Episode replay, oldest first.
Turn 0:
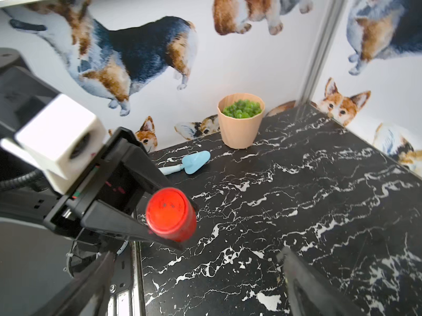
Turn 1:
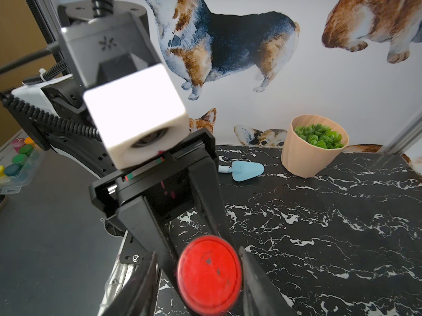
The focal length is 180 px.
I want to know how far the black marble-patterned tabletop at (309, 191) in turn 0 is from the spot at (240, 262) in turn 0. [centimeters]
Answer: I get 24.1 centimetres.
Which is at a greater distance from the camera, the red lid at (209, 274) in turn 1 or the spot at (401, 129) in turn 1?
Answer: The spot at (401, 129) in turn 1 is deeper.
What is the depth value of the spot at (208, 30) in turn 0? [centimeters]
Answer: That's 47.8 centimetres.
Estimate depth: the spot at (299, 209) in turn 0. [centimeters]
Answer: 43.1 centimetres from the camera.
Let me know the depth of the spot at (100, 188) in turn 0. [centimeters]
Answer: About 14.2 centimetres.
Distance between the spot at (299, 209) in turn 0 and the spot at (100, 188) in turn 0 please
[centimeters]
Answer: 42.5 centimetres or so.
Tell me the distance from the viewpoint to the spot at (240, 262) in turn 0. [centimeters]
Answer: Estimated at 36.5 centimetres.
